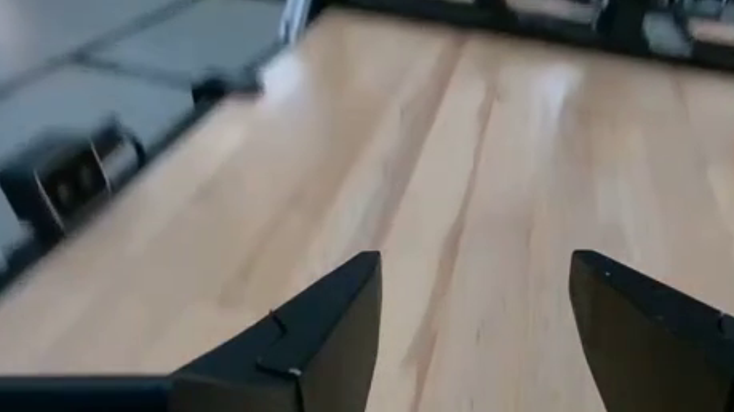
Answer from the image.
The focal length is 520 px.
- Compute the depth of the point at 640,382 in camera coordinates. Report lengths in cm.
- It's 7.6 cm away.
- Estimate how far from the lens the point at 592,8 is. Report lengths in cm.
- Maybe 61.3 cm.
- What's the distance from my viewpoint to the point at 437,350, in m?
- Roughly 0.278 m from the viewpoint.
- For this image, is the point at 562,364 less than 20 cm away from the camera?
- Nope.
